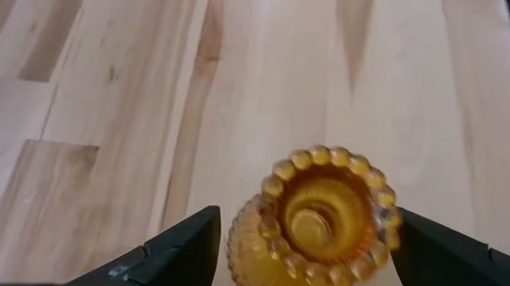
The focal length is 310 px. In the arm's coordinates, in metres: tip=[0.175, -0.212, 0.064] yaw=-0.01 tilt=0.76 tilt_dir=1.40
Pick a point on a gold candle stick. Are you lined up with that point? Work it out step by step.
Gold candle stick: at (333, 183)
Going straight down, the gripper lands at: (303, 222)
Error right in the picture ≈ 0.005 m
Error up in the picture ≈ 0.008 m
Picture right, in the arm's axes = (cos(yaw), sin(yaw)) = (cos(-0.01), sin(-0.01)) = (1.000, -0.010)
Picture up, in the arm's axes = (-sin(yaw), cos(yaw)) = (0.010, 1.000)
Move = error right × picture right + error up × picture up = 0.005 × (1.000, -0.010) + 0.008 × (0.010, 1.000) = (0.005, 0.008) m
Target = tip + move = (0.175, -0.212) + (0.005, 0.008) = (0.180, -0.204) m
Length of the move = √(0.005² + 0.008²) = 0.009 m
Lined up (within 0.02 m)? 0.009 < 0.02, so yes
